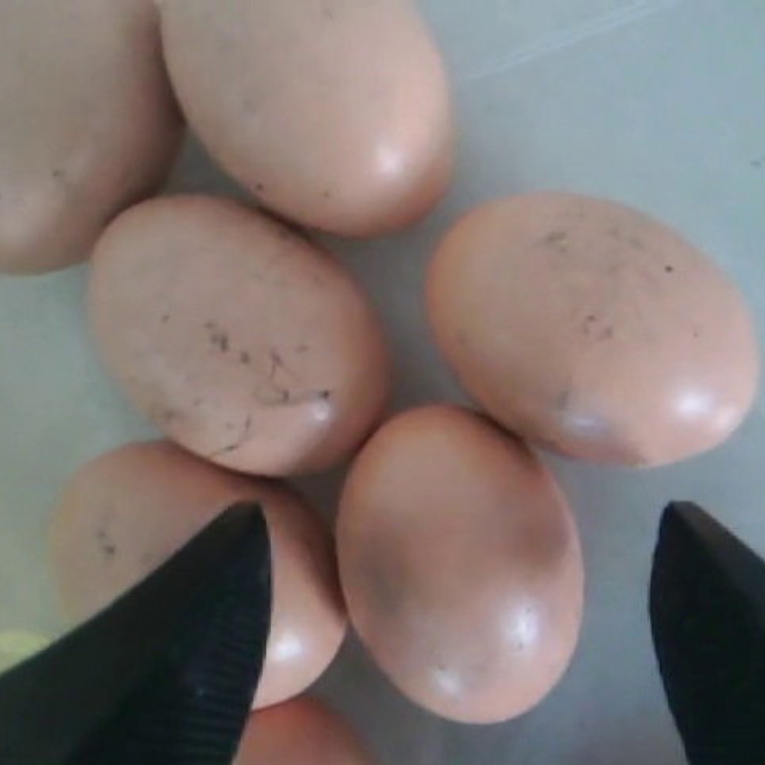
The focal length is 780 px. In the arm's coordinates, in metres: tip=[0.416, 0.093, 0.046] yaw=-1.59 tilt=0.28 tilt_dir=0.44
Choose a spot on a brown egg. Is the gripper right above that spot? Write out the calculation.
Brown egg: pixel (461, 564)
Spot straight below the gripper: (466, 551)
Gap right in the picture ~ -0.001 m
Gap up in the picture ~ -0.003 m
Picture right, in the arm's axes = (cos(yaw), sin(yaw)) = (cos(-1.59), sin(-1.59)) = (-0.019, -1.000)
Picture up, in the arm's axes = (-sin(yaw), cos(yaw)) = (1.000, -0.019)
Move = gap right * picture right + gap up * picture up = -0.001 * (-0.019, -1.000) + (-0.003) * (1.000, -0.019) = (-0.003, 0.001) m
Goal = tip + move = (0.416, 0.093) + (-0.003, 0.001) = (0.413, 0.094) m
Length of the move = sqrt((-0.003)**2 + 0.001**2) = 0.003 m
Lined up (within 0.02 m)? 0.003 < 0.02, so yes
